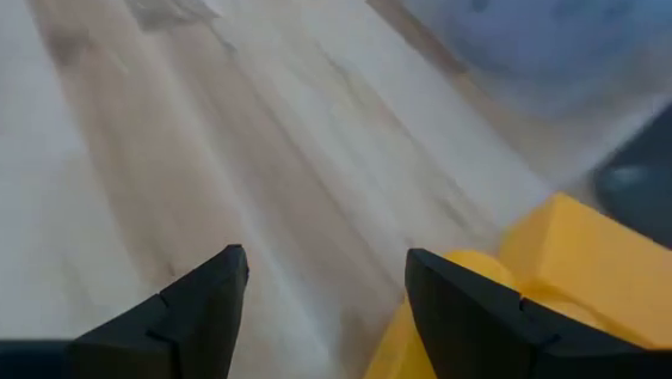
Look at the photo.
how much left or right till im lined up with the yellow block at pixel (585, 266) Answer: Right 8.4 cm.
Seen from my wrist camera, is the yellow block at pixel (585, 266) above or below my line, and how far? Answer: Down 0.9 cm.
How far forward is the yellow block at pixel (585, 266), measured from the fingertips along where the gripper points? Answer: 1.3 cm.
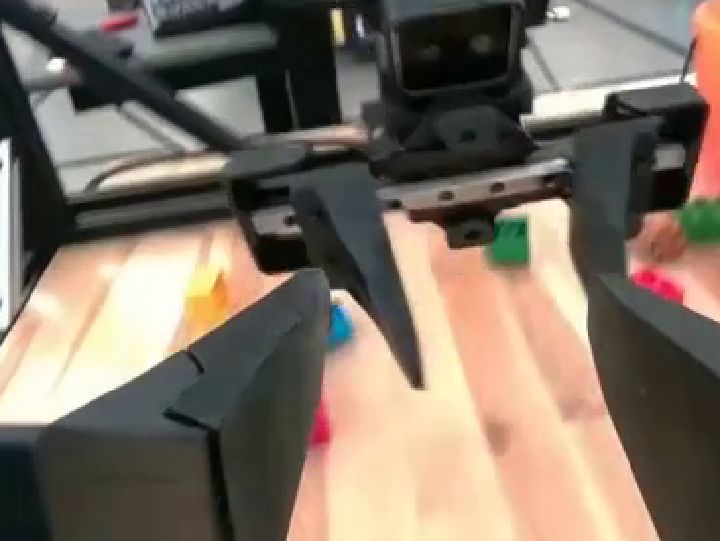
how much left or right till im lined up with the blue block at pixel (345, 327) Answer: Left 4.7 cm.
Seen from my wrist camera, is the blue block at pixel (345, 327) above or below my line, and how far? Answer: Down 17.8 cm.
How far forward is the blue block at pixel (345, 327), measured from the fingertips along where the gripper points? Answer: 26.8 cm.
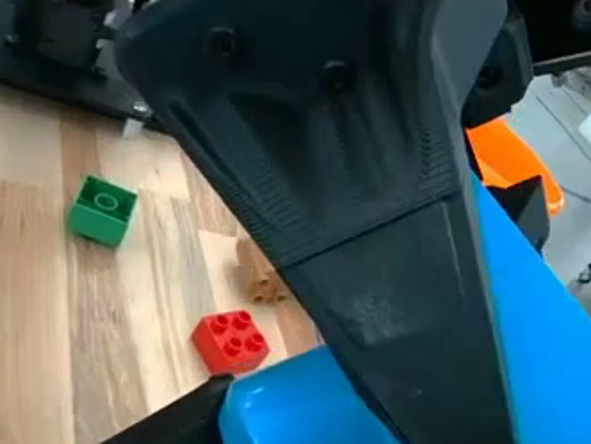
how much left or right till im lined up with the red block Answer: Left 8.8 cm.
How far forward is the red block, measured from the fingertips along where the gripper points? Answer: 20.5 cm.
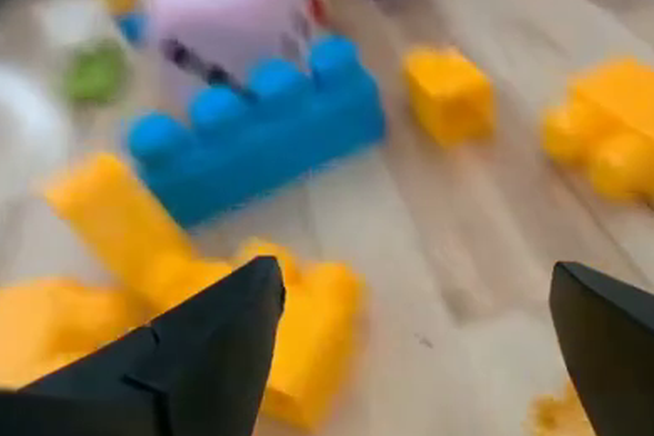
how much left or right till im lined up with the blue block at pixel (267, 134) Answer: Left 6.0 cm.
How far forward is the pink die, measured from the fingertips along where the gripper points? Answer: 21.3 cm.
